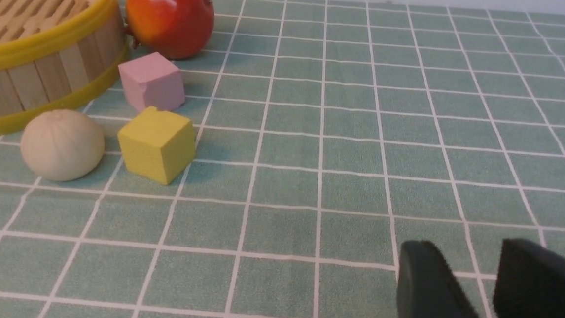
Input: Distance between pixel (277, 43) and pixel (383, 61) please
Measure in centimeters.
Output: 10.9 centimeters
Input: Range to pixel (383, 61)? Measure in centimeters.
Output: 44.4 centimeters
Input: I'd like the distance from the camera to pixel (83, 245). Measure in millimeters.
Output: 272 millimeters
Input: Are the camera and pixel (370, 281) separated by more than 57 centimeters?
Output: No
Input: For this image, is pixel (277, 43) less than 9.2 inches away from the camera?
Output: No
